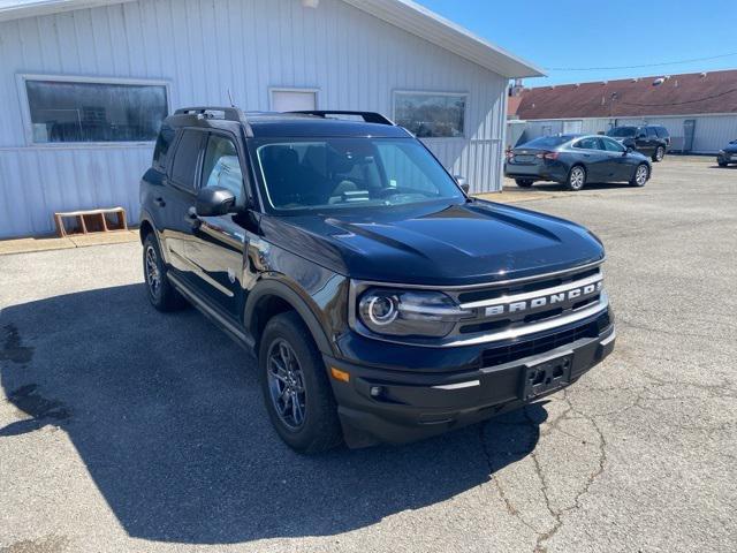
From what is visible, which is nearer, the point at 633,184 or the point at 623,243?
the point at 623,243

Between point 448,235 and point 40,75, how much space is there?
886cm

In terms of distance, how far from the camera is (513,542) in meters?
2.58

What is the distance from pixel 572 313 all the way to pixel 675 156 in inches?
1613

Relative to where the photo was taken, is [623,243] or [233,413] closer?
[233,413]

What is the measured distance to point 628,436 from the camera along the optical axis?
3443 millimetres

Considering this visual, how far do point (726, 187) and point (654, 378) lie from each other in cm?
1710

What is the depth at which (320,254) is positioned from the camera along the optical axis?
2908 millimetres

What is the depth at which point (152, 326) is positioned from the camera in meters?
5.43

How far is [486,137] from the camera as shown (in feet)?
48.8

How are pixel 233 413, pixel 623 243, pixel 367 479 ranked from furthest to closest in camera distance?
pixel 623 243 > pixel 233 413 > pixel 367 479

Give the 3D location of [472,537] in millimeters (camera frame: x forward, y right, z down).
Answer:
(2611, 486, 1215)

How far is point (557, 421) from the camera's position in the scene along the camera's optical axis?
3629 millimetres

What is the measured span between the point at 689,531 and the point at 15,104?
411 inches

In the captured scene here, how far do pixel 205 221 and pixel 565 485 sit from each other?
3.00 metres

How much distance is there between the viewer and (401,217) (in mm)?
3527

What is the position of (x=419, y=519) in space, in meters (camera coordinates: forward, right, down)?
(2.75, 0.25, 1.19)

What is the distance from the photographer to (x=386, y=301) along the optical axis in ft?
8.84

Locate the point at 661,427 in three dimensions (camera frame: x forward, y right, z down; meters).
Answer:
(3.53, 1.85, 0.95)

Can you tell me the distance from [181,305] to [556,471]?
4083 millimetres

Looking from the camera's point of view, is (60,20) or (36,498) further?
(60,20)

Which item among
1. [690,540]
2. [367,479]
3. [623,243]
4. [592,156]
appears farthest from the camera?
[592,156]

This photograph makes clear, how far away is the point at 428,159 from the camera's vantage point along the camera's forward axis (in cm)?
464
